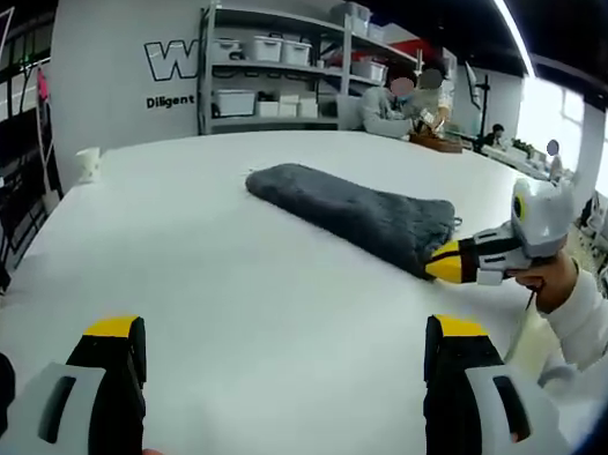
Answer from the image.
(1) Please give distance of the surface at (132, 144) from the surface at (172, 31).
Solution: 1.30 metres.
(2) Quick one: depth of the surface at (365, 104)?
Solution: 1.51 metres.
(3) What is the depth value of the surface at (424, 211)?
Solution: 0.34 metres.
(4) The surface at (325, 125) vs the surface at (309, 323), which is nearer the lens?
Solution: The surface at (309, 323).
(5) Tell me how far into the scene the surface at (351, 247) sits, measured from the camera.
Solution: 0.33 metres.
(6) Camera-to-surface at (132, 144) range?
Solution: 1.99 metres.
